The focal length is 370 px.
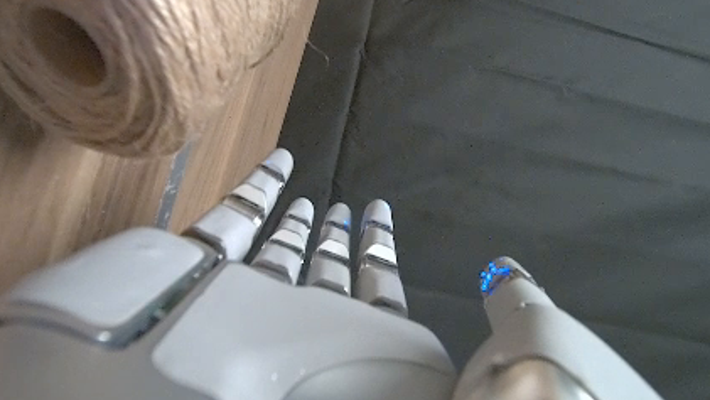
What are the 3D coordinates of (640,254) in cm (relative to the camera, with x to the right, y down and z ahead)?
(40.6, 7.1, 53.4)

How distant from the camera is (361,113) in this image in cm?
51.4

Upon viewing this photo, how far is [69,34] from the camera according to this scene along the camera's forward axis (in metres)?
0.099

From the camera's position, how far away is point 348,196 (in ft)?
1.682

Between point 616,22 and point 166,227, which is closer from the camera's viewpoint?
point 166,227

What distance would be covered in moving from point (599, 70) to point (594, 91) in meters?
0.030

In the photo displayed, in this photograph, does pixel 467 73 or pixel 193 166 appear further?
pixel 467 73

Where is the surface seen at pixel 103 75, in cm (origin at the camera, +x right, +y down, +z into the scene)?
(-6.8, -3.1, 10.1)

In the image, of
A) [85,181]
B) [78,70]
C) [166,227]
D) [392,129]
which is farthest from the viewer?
[392,129]

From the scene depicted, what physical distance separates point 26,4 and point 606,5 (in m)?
0.652

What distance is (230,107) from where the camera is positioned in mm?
307

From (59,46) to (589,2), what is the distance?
631 mm

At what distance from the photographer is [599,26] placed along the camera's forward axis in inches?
20.83

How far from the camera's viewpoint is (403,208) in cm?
51.7

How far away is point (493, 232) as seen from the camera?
0.523 m

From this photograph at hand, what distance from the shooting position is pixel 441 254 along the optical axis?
52.0 cm

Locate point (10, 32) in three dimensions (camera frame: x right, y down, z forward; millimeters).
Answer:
(-88, -39, 95)

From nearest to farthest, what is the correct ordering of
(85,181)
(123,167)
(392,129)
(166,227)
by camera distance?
(85,181) → (123,167) → (166,227) → (392,129)

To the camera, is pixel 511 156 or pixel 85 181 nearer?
pixel 85 181

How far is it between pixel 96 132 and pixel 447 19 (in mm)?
503

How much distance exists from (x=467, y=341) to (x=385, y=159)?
26.2 cm

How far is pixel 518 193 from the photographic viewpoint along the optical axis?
20.65 inches

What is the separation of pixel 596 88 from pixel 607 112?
3.5 centimetres
